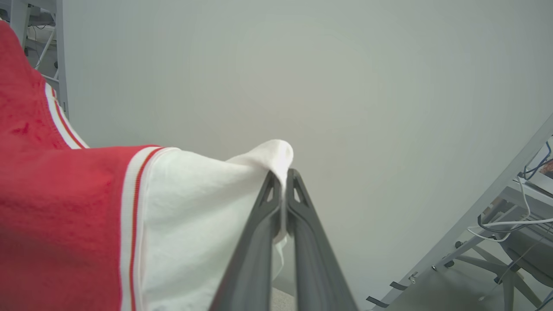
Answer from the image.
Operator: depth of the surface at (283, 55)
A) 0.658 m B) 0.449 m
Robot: B) 0.449 m
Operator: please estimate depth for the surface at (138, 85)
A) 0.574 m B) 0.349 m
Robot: A) 0.574 m
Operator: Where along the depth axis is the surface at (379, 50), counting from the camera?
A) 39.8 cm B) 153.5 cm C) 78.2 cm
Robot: A) 39.8 cm
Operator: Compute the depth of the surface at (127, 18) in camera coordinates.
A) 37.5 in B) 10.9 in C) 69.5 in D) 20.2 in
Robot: D) 20.2 in
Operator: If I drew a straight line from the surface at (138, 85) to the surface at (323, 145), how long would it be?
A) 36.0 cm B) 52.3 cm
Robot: B) 52.3 cm
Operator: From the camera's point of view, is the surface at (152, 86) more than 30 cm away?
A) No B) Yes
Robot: B) Yes
